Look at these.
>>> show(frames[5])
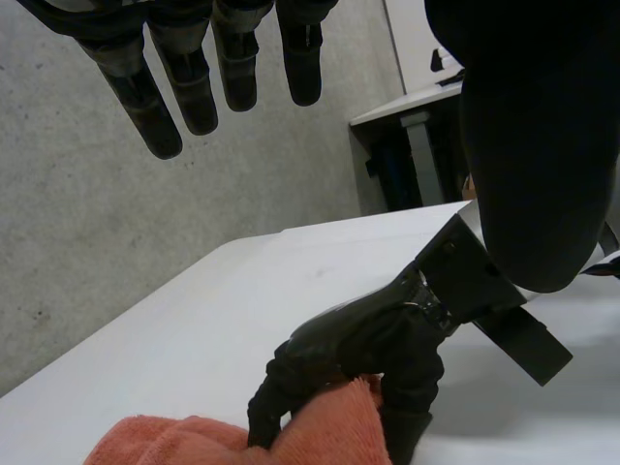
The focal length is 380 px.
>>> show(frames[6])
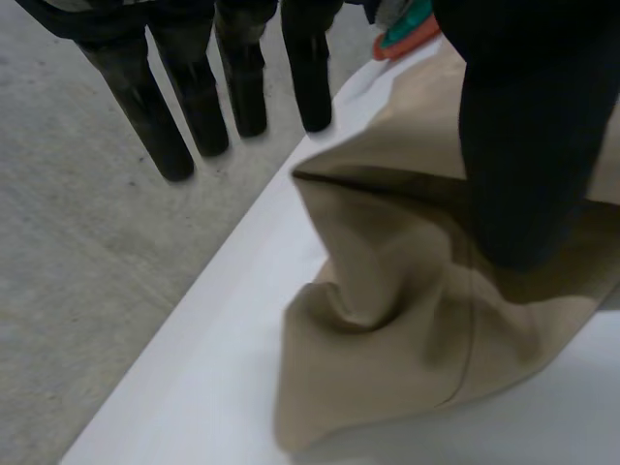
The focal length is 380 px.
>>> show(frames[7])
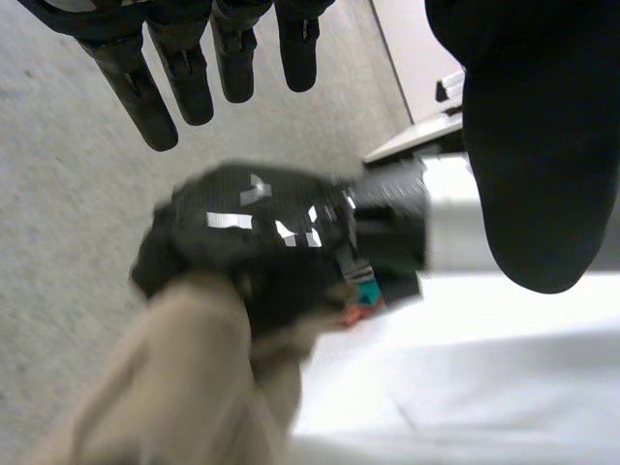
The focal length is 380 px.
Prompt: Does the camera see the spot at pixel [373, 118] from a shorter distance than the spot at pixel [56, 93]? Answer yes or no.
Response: no

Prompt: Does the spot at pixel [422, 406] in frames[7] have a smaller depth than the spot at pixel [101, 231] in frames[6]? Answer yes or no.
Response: yes

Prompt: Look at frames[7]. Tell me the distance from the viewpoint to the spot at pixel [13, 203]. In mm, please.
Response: 586mm

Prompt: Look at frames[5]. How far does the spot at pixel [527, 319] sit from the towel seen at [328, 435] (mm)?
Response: 126mm

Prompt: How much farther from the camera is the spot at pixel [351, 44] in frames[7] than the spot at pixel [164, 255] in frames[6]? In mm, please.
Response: 1488mm

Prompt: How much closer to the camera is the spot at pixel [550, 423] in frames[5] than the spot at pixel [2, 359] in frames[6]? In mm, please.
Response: 157mm

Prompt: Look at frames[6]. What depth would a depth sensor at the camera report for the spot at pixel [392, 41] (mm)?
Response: 572mm

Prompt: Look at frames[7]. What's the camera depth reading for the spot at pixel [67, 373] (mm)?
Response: 597mm

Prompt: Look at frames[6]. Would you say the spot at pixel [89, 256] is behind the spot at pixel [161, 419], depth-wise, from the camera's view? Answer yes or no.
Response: yes

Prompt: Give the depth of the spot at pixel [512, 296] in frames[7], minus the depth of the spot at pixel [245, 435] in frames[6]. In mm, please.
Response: 307mm

